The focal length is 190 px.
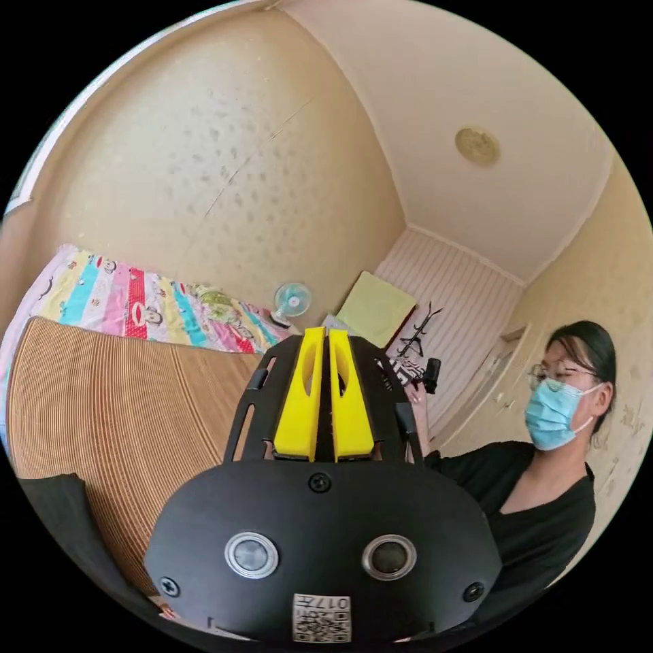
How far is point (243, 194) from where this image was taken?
145.9 cm

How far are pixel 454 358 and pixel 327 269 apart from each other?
2768 millimetres

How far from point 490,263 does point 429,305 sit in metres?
1.667

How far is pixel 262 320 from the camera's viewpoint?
85.21 inches

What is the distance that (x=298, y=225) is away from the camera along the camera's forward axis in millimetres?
2121

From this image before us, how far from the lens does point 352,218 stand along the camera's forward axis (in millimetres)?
2638

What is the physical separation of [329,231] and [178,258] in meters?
1.959

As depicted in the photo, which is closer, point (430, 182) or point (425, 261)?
point (430, 182)

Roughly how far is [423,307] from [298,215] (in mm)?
2753

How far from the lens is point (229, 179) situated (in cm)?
127.3

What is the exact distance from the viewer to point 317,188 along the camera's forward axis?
6.379ft

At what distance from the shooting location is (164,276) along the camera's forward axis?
1356 millimetres

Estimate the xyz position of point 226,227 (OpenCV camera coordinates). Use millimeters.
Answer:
(-1011, -1054, 1557)

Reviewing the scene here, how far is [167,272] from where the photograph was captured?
1360 millimetres

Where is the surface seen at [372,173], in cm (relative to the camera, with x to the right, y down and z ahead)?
(65.8, -247.1, 229.2)

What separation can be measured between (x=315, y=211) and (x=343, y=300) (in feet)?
6.313

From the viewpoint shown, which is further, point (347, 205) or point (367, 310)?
point (367, 310)

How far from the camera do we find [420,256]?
11.720ft

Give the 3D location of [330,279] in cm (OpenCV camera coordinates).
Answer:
(2.2, -92.8, 316.6)

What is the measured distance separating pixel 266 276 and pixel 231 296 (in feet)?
1.662

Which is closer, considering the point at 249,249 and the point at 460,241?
the point at 249,249
